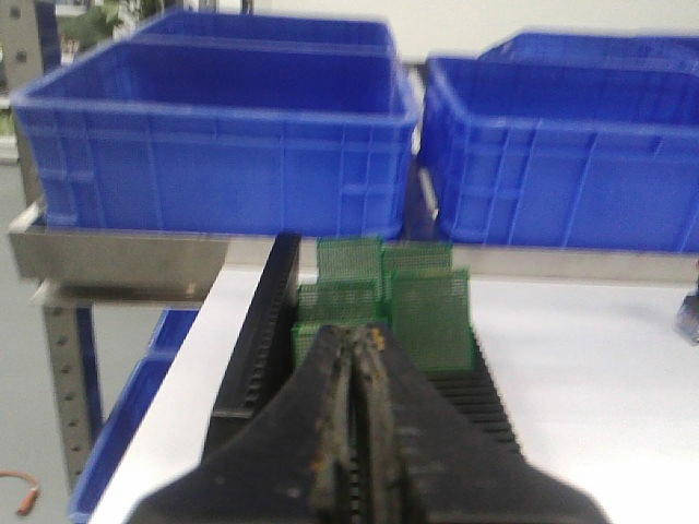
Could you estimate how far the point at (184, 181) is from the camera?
Roughly 0.583 m.
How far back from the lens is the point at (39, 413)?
Roughly 1.413 m.
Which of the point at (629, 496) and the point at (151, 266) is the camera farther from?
The point at (151, 266).
